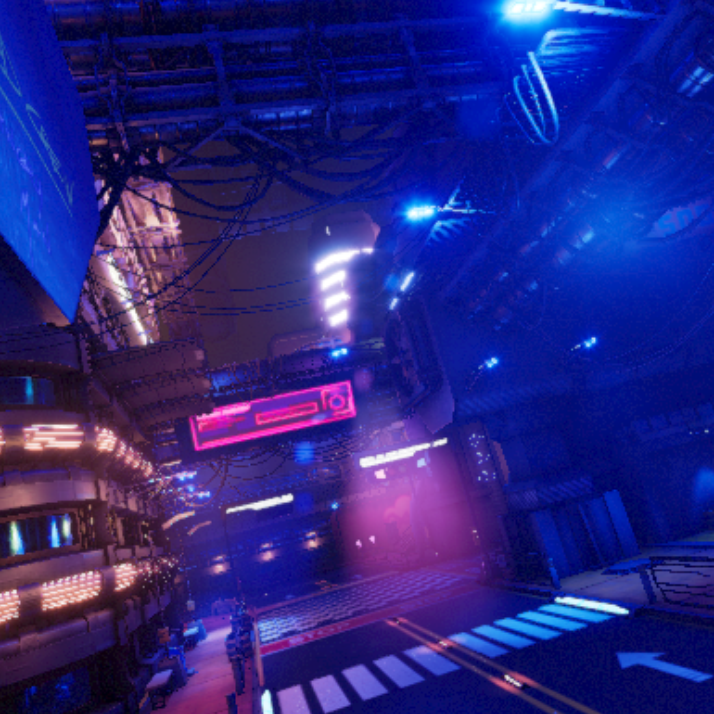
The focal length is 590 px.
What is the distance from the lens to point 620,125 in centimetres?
1434

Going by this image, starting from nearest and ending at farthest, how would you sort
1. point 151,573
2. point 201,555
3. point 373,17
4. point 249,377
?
point 373,17
point 151,573
point 249,377
point 201,555

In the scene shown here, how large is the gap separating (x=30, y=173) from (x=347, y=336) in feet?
219

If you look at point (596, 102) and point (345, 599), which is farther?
point (345, 599)

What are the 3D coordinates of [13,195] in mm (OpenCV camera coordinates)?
(-3324, -1562, 5732)

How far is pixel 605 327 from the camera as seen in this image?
2833 cm

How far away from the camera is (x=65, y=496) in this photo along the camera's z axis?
18963mm

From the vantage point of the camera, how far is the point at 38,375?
2014cm

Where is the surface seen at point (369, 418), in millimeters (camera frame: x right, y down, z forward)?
(995, 4693, 45418)

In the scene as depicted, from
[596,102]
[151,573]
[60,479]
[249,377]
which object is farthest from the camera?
[249,377]

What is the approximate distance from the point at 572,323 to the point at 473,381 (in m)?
7.41

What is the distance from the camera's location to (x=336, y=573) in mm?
54425

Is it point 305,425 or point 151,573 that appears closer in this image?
point 151,573

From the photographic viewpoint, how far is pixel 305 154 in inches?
636

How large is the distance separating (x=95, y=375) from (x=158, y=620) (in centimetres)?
1460

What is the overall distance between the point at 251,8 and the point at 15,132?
36.2ft

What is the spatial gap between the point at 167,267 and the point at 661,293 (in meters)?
30.8

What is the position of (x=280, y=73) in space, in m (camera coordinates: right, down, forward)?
(-2.03, -7.58, 15.85)

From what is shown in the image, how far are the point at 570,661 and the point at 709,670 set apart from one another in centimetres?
340

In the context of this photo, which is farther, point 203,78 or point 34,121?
point 203,78

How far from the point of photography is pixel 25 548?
18117 mm

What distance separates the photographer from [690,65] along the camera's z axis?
1269 cm

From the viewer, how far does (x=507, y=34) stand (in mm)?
17696
